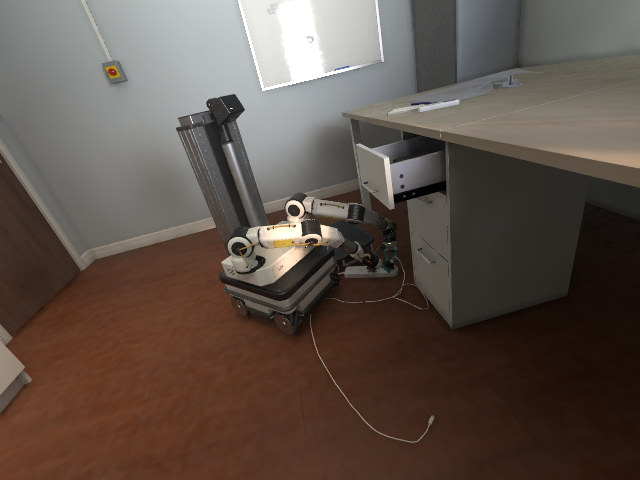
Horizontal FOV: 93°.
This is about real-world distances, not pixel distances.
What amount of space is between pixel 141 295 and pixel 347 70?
7.214 ft

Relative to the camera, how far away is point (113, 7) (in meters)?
2.022

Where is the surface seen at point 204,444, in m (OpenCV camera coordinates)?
(-0.374, 0.662, 0.979)

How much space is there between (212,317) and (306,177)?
1.563m

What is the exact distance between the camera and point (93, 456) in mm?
1026

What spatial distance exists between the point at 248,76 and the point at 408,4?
1.330 meters

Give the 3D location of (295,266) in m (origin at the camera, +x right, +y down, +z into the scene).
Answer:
(-0.110, 0.119, 1.358)

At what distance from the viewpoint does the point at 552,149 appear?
52.5cm

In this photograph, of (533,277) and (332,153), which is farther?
(332,153)

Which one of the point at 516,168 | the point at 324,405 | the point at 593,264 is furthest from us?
the point at 593,264

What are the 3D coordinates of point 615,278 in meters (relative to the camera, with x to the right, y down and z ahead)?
(1.192, 0.155, 1.220)

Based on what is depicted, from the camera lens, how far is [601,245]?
141.3cm

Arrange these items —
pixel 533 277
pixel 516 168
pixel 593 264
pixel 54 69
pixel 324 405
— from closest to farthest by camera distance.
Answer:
pixel 516 168 < pixel 324 405 < pixel 533 277 < pixel 593 264 < pixel 54 69

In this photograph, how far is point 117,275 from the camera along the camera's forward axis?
2.294 metres

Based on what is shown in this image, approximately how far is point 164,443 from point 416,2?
2921mm

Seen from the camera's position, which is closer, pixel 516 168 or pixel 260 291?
pixel 516 168

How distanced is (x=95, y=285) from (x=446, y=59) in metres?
2.933

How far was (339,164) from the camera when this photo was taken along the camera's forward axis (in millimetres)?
2720

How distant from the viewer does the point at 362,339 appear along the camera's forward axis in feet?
4.016

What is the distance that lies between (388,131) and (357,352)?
6.875 feet

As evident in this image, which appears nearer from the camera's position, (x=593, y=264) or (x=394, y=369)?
(x=394, y=369)

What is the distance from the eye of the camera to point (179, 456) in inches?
37.89

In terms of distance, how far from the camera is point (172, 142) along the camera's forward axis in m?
2.423
